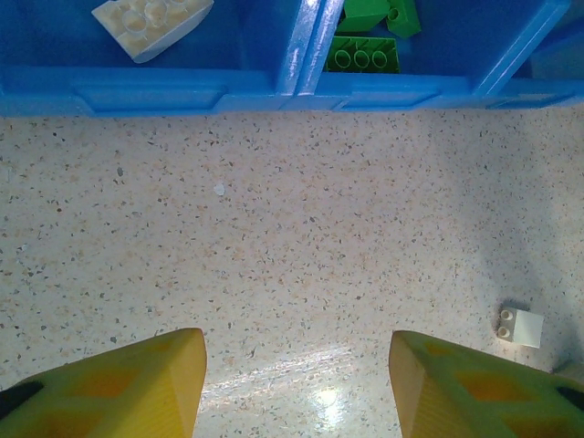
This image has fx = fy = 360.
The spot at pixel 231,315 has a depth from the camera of 24.7 cm.
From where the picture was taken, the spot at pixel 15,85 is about 15.8 cm away.
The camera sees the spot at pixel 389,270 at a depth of 29.6 cm.
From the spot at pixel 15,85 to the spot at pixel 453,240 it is 32.6 cm.
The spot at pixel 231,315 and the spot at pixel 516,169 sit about 31.0 cm from each other.
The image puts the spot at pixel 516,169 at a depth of 35.3 cm.
